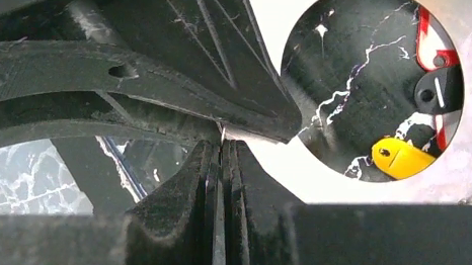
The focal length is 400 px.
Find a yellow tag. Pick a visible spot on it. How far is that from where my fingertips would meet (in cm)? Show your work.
Where the fingertips would meet: pixel (208, 140), depth ~ 14.9 cm
Yellow tag: pixel (397, 158), depth ~ 20.8 cm
Forward = object depth - fingertip depth = 20.8 - 14.9 = 5.9 cm
Right of the fingertips ~ 9.6 cm
Down from the fingertips ~ 1.6 cm
Total distance = sqrt(forward**2 + right**2 + down**2) = sqrt(5.9**2 + 9.6**2 + 1.6**2) = 11.4 cm
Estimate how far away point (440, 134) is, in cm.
20.2
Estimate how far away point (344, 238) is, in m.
0.033
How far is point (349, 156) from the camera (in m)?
0.226
